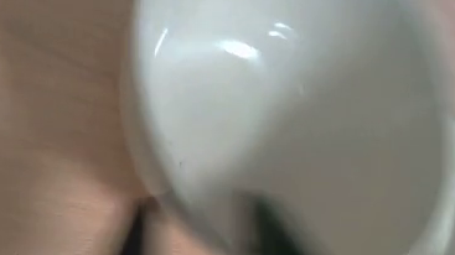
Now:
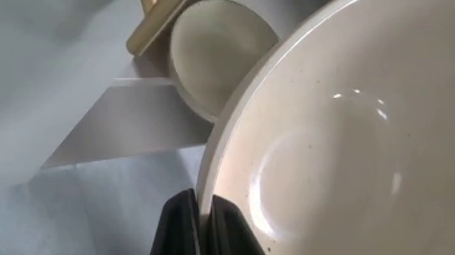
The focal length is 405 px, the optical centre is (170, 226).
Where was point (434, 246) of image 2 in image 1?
out of view
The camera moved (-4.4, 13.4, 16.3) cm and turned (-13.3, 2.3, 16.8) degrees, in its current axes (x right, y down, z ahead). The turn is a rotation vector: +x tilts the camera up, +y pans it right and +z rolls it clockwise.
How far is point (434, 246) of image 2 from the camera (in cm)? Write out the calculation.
In image 1: out of view, so can't triangulate
Depth ≈ 16.2 cm
